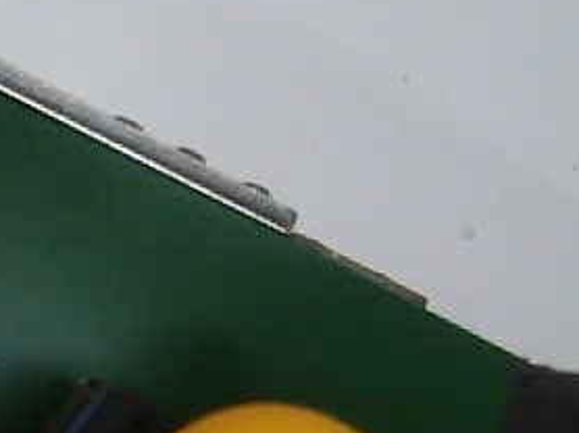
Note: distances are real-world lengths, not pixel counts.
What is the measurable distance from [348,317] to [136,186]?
5.0 cm

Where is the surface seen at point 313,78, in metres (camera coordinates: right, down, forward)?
(0.006, -0.038, 0.282)

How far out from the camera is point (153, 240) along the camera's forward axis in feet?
0.622

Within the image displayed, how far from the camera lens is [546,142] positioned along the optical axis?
311 mm

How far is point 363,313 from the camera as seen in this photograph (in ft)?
0.678

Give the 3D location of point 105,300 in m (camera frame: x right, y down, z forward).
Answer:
(-0.034, 0.015, 0.184)

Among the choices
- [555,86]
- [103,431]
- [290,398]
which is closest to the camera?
[103,431]

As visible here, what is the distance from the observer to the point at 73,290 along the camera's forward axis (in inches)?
7.16

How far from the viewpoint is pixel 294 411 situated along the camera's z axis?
0.434 ft

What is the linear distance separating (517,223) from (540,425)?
7.62 inches

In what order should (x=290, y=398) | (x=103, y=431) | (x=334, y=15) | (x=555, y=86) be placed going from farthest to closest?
(x=555, y=86) > (x=334, y=15) > (x=290, y=398) > (x=103, y=431)

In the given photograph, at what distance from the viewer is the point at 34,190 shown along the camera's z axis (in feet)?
0.594

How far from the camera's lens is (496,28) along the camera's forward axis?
313mm

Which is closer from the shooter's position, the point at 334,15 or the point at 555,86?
the point at 334,15

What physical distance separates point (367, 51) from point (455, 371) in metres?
0.112

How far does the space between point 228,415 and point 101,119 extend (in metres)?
0.074

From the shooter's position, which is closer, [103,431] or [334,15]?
[103,431]

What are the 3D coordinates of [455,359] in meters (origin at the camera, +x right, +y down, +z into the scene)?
(0.034, 0.029, 0.214)

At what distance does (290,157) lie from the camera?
0.275 metres

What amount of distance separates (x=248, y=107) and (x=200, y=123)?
1.5 centimetres

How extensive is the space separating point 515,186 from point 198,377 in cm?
14.5

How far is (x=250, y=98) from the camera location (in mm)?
273
